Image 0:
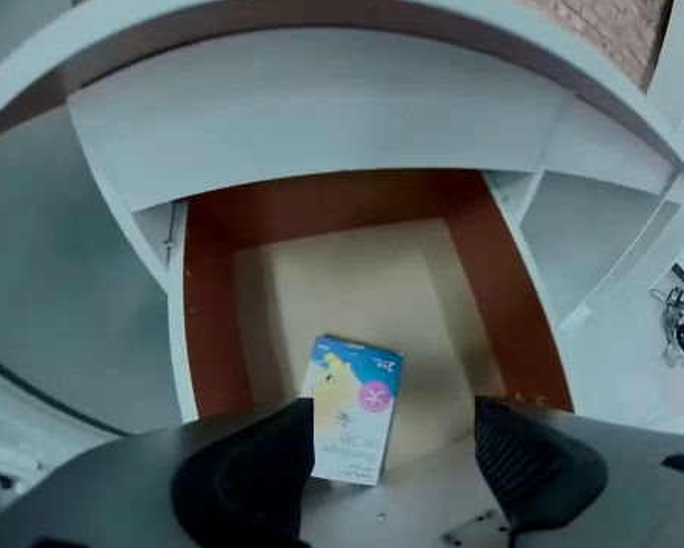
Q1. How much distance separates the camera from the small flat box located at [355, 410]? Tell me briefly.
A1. Approximately 0.208m.

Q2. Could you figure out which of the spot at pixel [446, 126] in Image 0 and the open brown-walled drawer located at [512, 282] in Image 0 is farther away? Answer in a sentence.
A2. The open brown-walled drawer located at [512, 282] in Image 0 is farther.

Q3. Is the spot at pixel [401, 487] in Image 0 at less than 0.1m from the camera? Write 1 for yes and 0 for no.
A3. 0

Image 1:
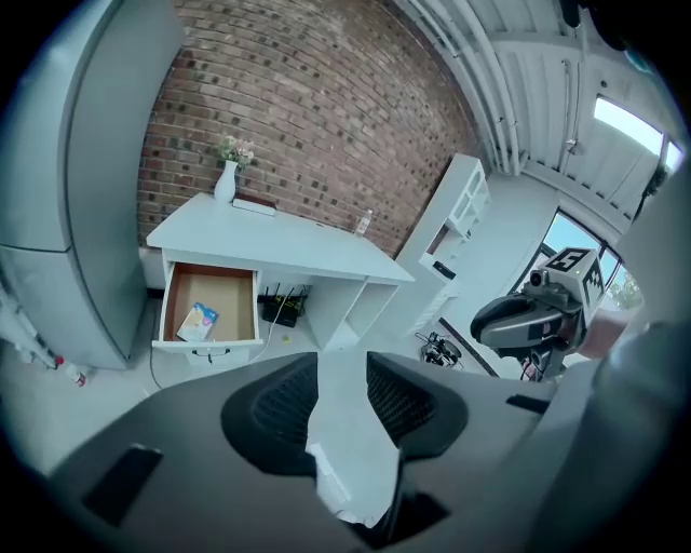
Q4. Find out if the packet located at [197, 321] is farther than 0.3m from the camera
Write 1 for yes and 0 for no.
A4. 1

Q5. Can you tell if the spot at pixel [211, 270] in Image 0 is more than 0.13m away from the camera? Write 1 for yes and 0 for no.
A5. 1

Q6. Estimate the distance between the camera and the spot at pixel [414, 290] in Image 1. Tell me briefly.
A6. Roughly 1.640m.

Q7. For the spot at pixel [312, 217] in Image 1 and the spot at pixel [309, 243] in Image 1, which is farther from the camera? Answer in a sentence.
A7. The farther one is the spot at pixel [312, 217] in Image 1.

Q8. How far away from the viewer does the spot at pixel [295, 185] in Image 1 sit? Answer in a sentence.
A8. That's 0.951m.

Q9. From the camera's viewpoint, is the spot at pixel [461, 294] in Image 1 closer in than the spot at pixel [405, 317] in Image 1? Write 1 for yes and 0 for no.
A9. 0

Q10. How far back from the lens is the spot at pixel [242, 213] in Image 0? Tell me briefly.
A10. About 0.242m from the camera.

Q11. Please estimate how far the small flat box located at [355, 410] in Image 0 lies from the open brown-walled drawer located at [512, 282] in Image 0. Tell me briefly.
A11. Around 0.205m.

